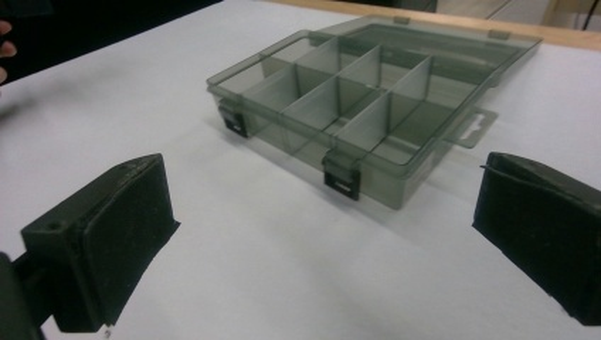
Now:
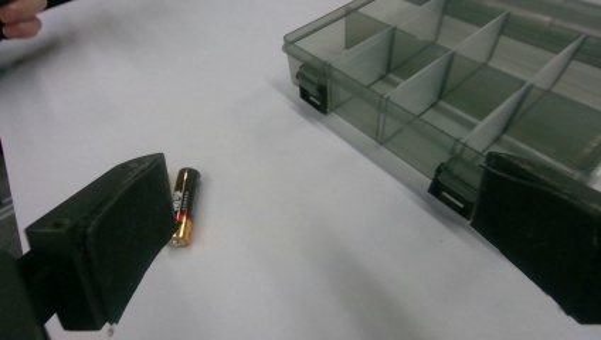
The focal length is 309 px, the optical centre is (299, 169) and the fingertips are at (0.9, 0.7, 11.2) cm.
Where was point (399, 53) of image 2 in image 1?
[305, 85]
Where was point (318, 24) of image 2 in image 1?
[237, 69]
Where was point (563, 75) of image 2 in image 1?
[430, 88]
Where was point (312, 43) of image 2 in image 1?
[235, 84]
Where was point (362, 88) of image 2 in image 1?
[264, 110]
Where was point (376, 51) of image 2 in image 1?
[284, 84]
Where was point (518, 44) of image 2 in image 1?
[397, 68]
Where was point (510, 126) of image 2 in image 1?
[393, 128]
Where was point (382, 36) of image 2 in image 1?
[285, 71]
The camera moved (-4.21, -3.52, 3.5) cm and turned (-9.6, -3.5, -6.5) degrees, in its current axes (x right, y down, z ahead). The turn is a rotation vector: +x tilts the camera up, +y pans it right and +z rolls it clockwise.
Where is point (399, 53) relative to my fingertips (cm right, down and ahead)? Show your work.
In image 1: (305, 85)
Lens distortion: small
Corrected for the turn = (305, 85) rotated by (9.6, 3.5, 6.5) degrees = (338, 28)
Disparity in x = 338 − 399 = -61 px
Pixels from centre = 338 − 299 = 39 px
Depth = (focal length × move right − pixels from centre × move ahead) ÷ disparity = (309 × (-4.21) − 39 × 3.5) ÷ (-61) = (-1300.89 − 136.5) ÷ (-61) = -1437.39 ÷ (-61) = 23.6 cm
Right of the camera = (x − centre x) × depth ÷ focal length = (399 − 299) × 23.6 ÷ 309 = 7.6 cm
Down from the camera = (y − centre y) × depth ÷ focal length = (53 − 169) × 23.6 ÷ 309 = -8.9 cm
From the fingertips = (right, down, depth) − fingertips = (7.6, -8.9, 23.6) − (0.9, 0.7, 11.2) = (6.7, -9.6, 12.4) cm
Is that point where the fingertips would close? no
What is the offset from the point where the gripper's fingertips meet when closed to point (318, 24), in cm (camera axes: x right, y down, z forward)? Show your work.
In image 1: (237, 69)
Lens distortion: small
Corrected for the turn = (237, 69) rotated by (9.6, 3.5, 6.5) degrees = (268, 3)
Disparity in x = 268 − 318 = -50 px
Pixels from centre = 268 − 299 = -31 px
Depth = (focal length × move right − pixels from centre × move ahead) ÷ disparity = (309 × (-4.21) − (-31) × 3.5) ÷ (-50) = (-1300.89 − (-108.5)) ÷ (-50) = -1192.39 ÷ (-50) = 23.8 cm
Right of the camera = (x − centre x) × depth ÷ focal length = (318 − 299) × 23.8 ÷ 309 = 1.5 cm
Down from the camera = (y − centre y) × depth ÷ focal length = (24 − 169) × 23.8 ÷ 309 = -11.2 cm
From the fingertips = (right, down, depth) − fingertips = (1.5, -11.2, 23.8) − (0.9, 0.7, 11.2) = (0.6, -11.9, 12.6) cm
Is that point where the fingertips would close? no
